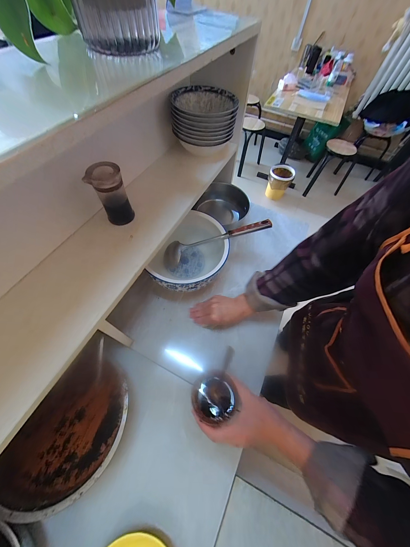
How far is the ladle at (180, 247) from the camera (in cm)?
58.0
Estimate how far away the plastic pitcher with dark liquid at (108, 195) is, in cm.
41.7
